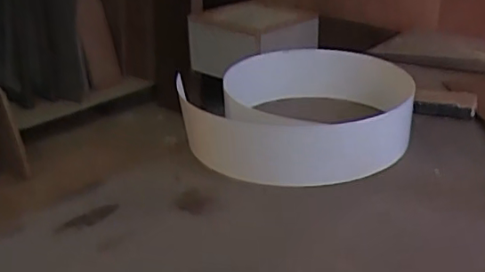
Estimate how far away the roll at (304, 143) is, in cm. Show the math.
Endpoints: (182, 117), (412, 117)
True span ≈ 41.9 cm
Apparent span = 412 - 182 = 230 px
Focal length ≈ 570 px
Distance = focal length × true span / apparent span = 570 × 41.9 / 230 = 103.8 cm
